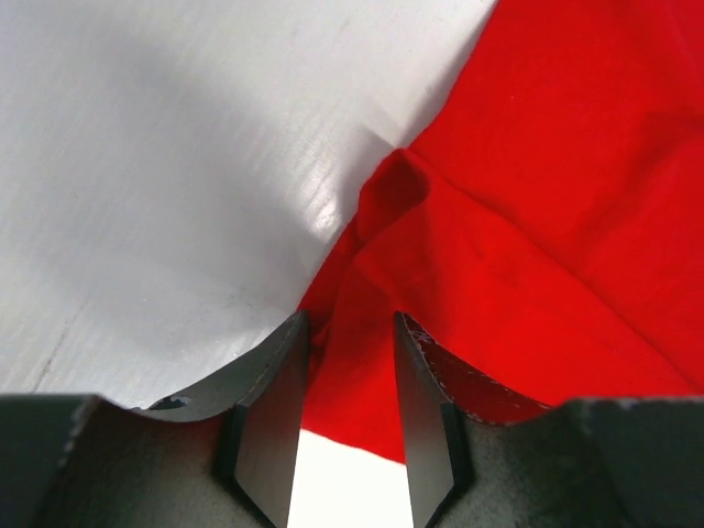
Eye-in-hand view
gripper to the red cloth at column 534, row 228: go left or go right? Answer: right
how far ahead of the gripper tips is the red cloth at column 534, row 228 along its axis
Answer in metres. Answer: approximately 0.044 m
